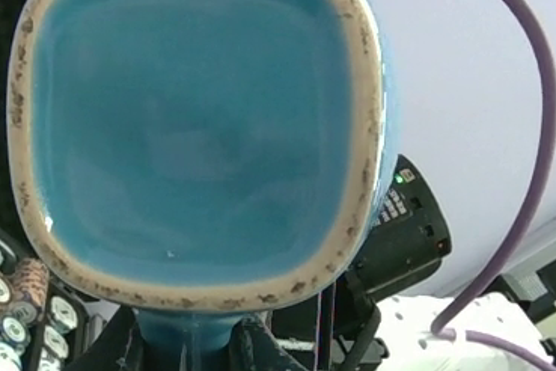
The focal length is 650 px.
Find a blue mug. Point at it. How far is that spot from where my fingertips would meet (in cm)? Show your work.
Where the fingertips would meet: pixel (188, 311), depth ≈ 14.9 cm
Blue mug: pixel (202, 106), depth ≈ 9.5 cm
Forward = object depth - fingertip depth = 9.5 - 14.9 = -5.4 cm
Right of the fingertips ≈ 0.2 cm
Down from the fingertips ≈ -3.7 cm
Distance = √(forward² + right² + down²) = √((-5.4)² + 0.2² + (-3.7)²) = 6.5 cm
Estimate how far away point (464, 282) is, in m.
0.859
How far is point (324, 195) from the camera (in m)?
0.096
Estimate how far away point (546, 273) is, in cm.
86.9
